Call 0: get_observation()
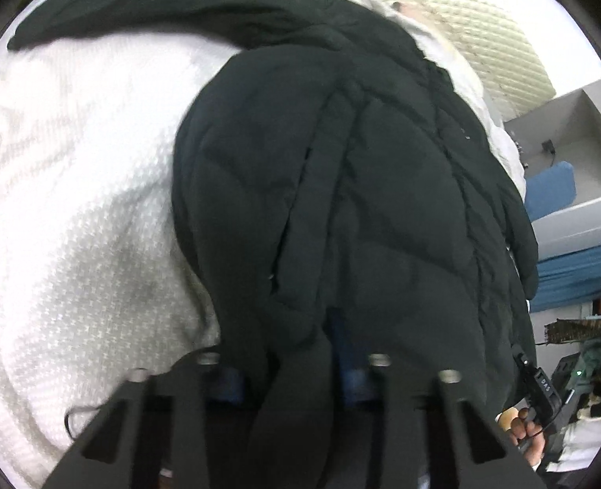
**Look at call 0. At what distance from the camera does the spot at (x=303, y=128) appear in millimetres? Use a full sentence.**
The spot at (x=303, y=128) lies at roughly 124 millimetres from the camera.

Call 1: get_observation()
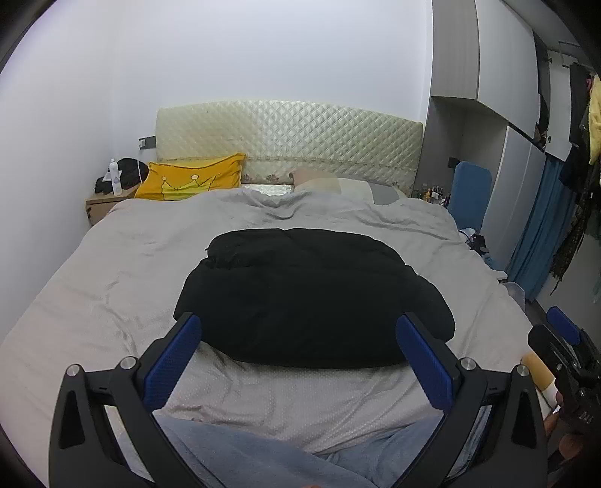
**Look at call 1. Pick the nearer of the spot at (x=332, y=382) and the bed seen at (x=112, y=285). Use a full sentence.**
Between the spot at (x=332, y=382) and the bed seen at (x=112, y=285), the one more in the foreground is the spot at (x=332, y=382).

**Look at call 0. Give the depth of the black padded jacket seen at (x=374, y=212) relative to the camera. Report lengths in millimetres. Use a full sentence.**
The black padded jacket seen at (x=374, y=212) is at a depth of 140 millimetres.

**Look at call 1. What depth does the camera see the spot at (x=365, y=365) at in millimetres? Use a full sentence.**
The z-distance from the camera to the spot at (x=365, y=365) is 368 millimetres.

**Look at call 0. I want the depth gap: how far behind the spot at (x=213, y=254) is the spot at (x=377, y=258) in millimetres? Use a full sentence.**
Along the optical axis, the spot at (x=377, y=258) is offset behind the spot at (x=213, y=254) by 37 millimetres.

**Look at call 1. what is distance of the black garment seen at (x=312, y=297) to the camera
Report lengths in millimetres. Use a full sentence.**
From the look of it, the black garment seen at (x=312, y=297) is 377 millimetres from the camera.

